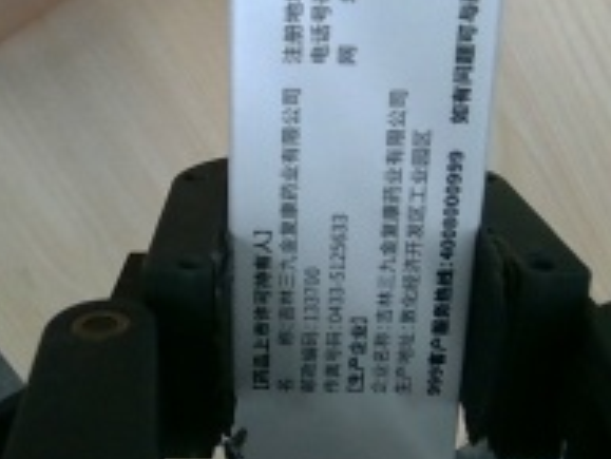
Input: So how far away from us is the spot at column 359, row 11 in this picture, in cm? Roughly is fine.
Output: 8cm, roughly.
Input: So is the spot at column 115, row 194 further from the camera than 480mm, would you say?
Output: no
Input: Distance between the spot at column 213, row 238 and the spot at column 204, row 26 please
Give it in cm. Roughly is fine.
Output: 23cm or so.
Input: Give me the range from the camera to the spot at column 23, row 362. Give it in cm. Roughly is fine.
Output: Estimated at 33cm.
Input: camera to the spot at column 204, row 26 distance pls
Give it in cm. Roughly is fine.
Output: The camera is 29cm from the spot at column 204, row 26.
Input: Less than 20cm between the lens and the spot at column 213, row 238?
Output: yes
